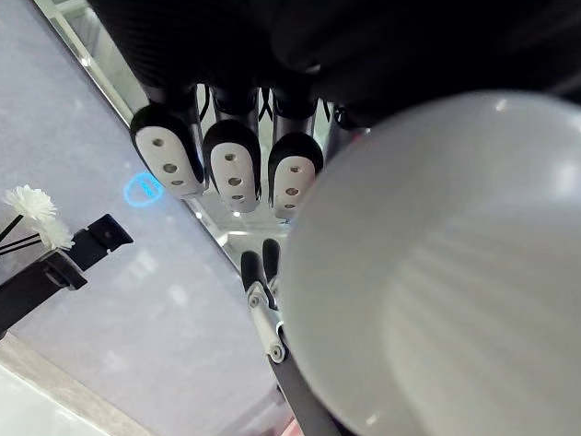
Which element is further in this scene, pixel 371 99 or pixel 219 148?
pixel 219 148

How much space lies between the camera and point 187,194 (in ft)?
0.422

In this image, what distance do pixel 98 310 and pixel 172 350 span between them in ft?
0.499

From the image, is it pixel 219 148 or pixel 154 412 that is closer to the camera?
pixel 219 148

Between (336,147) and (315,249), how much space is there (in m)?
0.027

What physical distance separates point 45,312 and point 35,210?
0.160 metres

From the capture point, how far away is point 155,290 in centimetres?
51.9

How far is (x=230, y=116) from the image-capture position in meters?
0.105

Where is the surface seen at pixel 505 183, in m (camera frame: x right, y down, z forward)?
(0.036, -0.006, 0.045)

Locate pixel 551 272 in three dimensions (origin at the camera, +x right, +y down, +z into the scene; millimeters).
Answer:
(45, 9, 46)

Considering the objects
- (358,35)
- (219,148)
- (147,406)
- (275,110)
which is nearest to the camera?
(358,35)

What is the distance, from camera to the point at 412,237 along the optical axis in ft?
0.168

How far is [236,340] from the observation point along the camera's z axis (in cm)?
59.6

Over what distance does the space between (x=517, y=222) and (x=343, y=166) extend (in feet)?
0.106

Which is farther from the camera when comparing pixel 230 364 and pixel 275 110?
pixel 230 364

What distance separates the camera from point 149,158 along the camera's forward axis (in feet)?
0.347

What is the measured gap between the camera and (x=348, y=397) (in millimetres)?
61

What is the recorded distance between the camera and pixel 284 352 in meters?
0.162

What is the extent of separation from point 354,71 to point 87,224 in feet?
1.761

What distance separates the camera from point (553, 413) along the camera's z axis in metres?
0.044

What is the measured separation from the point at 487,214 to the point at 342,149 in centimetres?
3.2

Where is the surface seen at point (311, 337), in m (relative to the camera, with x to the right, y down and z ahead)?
(0.005, 0.028, 0.062)

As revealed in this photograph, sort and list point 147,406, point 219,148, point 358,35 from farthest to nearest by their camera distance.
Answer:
1. point 147,406
2. point 219,148
3. point 358,35
